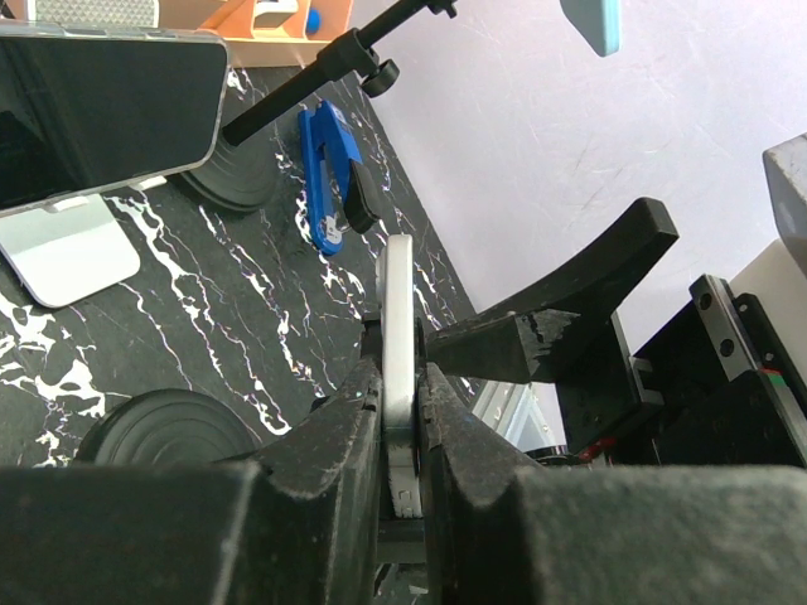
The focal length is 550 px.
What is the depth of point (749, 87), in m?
0.551
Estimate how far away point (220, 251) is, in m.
0.396
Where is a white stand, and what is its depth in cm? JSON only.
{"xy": [69, 252], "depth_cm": 29.6}
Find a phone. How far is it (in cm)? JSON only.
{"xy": [73, 110], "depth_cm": 22.8}
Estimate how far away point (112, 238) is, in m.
0.320
